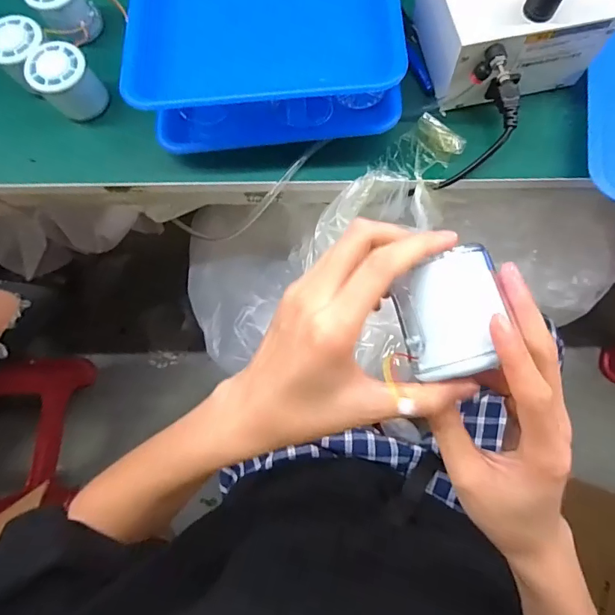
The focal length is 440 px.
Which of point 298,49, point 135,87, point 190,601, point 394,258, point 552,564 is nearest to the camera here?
point 394,258

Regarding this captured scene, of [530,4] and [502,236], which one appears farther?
[502,236]

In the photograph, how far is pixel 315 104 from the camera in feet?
1.467

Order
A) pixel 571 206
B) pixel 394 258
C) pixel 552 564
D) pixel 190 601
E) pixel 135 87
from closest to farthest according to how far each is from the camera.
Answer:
1. pixel 394 258
2. pixel 552 564
3. pixel 190 601
4. pixel 135 87
5. pixel 571 206

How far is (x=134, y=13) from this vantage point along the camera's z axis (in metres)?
0.395

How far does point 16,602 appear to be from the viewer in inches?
10.12

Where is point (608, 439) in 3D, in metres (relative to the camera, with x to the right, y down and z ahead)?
(0.745, 0.320, 1.057)

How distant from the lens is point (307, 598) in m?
0.342

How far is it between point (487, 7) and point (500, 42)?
0.036m

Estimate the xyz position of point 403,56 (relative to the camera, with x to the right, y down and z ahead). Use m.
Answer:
(0.085, -0.221, 0.353)

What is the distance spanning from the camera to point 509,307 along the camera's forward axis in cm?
21.6

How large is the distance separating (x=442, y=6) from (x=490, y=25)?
0.051 m

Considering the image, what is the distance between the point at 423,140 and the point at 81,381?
40.07 inches

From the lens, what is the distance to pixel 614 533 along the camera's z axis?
77.6cm

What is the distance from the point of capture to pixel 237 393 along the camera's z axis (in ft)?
0.826

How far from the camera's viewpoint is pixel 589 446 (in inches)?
42.96

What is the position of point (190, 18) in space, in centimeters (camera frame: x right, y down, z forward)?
(-11.2, -28.2, 40.7)

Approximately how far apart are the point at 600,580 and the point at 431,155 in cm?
82.8

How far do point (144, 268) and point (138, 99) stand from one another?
0.883 m

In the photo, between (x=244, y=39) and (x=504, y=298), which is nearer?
(x=504, y=298)

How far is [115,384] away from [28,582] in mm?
971

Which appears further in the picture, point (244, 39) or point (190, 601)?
point (244, 39)

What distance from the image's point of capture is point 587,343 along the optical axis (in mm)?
1070
